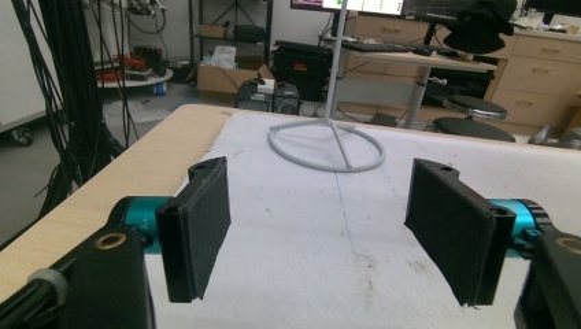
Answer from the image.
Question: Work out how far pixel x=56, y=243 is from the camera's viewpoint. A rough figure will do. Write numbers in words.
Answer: twenty-one centimetres

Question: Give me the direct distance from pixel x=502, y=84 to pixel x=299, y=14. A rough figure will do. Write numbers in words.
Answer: one hundred ninety-six centimetres

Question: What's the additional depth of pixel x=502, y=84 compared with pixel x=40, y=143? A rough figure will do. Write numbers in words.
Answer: eighty-eight centimetres

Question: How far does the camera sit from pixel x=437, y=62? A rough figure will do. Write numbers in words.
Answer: one hundred forty-four centimetres

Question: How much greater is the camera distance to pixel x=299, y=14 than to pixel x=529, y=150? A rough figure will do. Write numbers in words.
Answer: two hundred fifty-two centimetres

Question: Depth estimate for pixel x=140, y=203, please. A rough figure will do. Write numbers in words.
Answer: eight centimetres

